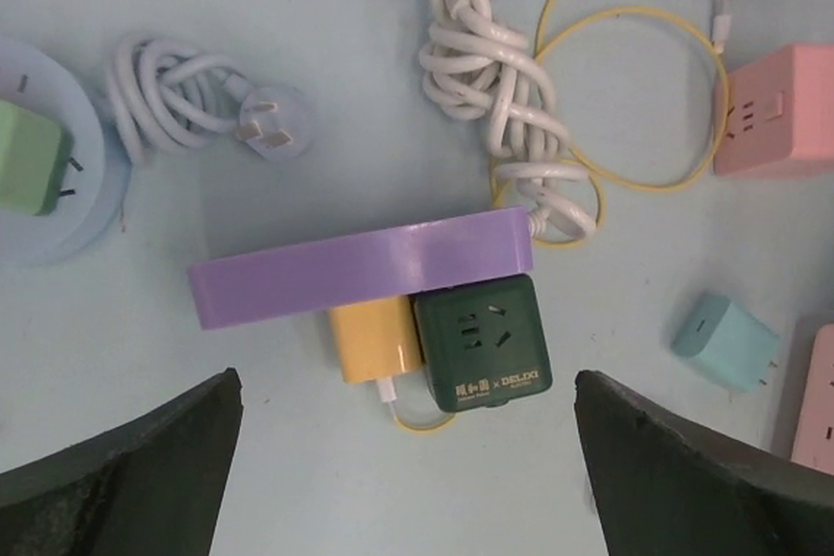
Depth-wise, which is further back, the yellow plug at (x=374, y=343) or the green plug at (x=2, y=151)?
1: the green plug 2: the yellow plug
2: the yellow plug
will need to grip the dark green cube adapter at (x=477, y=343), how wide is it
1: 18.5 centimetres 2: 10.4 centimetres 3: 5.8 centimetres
3: 5.8 centimetres
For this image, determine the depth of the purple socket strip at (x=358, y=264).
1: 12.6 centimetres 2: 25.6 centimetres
2: 25.6 centimetres
